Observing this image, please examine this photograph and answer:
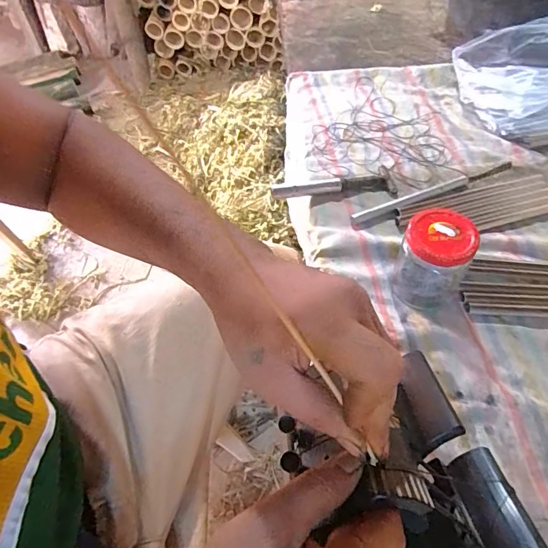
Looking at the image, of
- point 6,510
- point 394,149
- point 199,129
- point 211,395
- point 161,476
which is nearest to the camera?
point 6,510

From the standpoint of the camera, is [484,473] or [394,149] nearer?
[484,473]

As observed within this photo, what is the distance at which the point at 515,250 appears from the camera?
49.9cm

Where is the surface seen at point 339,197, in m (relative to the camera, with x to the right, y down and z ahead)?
(0.086, -0.099, 0.565)

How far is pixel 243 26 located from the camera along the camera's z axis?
61.32 inches

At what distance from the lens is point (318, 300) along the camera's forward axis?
20.7 cm

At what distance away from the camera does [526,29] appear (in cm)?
61.5

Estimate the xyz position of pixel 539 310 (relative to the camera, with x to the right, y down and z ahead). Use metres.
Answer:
(0.275, 0.038, 0.452)

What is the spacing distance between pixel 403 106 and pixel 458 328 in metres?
0.392

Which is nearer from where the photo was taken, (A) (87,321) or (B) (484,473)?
(B) (484,473)

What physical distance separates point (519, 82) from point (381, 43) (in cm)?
29.4

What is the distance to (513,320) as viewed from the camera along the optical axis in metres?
0.451

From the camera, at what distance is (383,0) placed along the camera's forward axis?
2.965 ft

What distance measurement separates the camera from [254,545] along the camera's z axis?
0.660 feet

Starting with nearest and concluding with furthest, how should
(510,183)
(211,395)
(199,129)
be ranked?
1. (211,395)
2. (510,183)
3. (199,129)

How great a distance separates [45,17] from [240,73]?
2.532 ft

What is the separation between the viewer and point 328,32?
0.836m

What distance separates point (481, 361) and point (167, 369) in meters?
0.327

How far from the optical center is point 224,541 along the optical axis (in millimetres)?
207

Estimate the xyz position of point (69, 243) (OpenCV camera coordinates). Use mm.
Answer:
(-590, -87, 1253)

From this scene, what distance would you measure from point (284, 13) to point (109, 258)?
0.760 m

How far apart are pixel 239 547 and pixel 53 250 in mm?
1223
